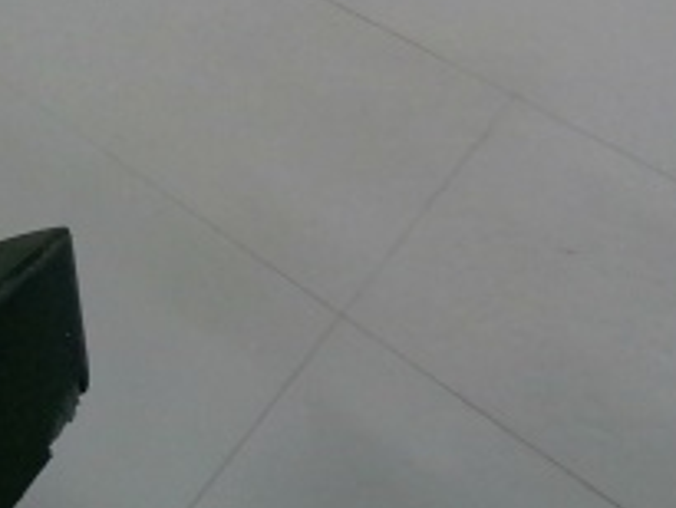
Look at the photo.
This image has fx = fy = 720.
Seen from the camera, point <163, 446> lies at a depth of 0.192m.
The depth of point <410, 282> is 0.206m.
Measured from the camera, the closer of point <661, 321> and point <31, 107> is point <661, 321>.
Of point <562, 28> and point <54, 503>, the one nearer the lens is point <54, 503>.
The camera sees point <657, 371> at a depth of 0.188m.
